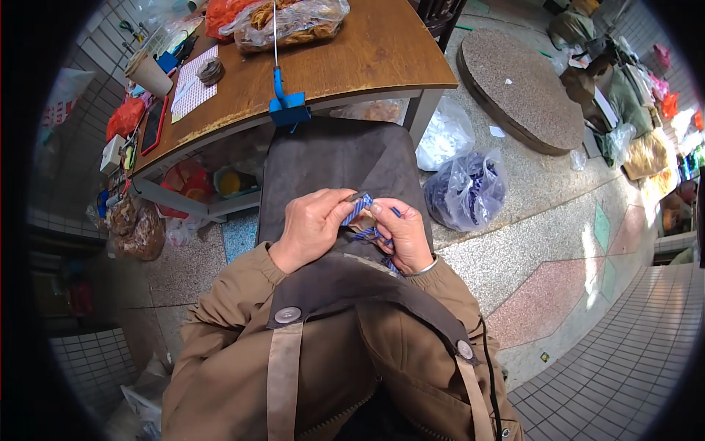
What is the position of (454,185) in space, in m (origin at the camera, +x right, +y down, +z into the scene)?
(0.307, -0.124, 0.804)

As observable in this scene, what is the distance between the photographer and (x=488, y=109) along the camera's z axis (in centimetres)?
109.1

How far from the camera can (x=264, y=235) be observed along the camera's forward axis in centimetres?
43.1

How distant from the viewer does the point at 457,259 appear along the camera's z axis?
100.8 cm

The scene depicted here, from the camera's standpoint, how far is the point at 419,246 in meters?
0.308

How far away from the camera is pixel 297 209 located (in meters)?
0.280

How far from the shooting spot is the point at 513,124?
39.81 inches

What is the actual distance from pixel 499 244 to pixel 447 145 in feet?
1.836

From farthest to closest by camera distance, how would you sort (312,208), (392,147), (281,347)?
1. (392,147)
2. (312,208)
3. (281,347)

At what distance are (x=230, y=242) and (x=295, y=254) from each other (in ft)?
3.144

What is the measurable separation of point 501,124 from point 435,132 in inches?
20.04

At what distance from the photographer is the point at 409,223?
1.026 feet

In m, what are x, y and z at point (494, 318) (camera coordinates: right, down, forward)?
(0.628, 0.514, 0.955)

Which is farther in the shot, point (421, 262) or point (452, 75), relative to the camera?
point (452, 75)

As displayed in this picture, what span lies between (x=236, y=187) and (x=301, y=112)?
64.4 cm

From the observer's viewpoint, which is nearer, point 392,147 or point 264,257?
point 264,257

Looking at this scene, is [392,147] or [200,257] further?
[200,257]

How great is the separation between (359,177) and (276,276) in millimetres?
310

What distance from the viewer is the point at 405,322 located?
194 mm

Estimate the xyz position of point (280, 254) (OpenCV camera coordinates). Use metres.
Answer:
(-0.125, 0.047, 0.285)

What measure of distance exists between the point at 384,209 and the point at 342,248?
101 mm

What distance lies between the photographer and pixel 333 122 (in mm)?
496

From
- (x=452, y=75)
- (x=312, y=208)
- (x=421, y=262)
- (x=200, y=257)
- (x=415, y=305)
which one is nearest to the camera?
(x=415, y=305)
